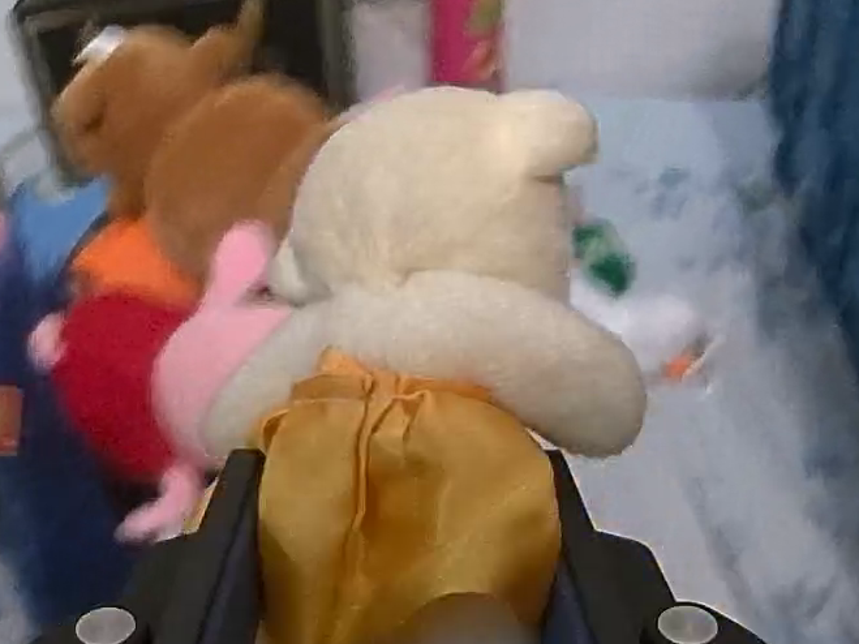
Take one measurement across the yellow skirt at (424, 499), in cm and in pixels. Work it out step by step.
True size ≈ 3.7 cm
Opposite edges: (259, 508), (555, 492)
Size in pixels = √((555 − 259)² + (508 − 492)²) = 296 px
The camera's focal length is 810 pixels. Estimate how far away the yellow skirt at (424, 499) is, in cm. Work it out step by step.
Distance = focal length × true size ÷ size in pixels = 810 × 3.7 ÷ 296 = 10.1 cm
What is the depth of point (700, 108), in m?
0.74
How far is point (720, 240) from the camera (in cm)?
58.4
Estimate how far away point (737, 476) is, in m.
0.42
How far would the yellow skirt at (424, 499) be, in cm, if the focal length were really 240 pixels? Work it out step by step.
Distance = focal length × true size ÷ size in pixels = 240 × 3.7 ÷ 296 = 3.0 cm
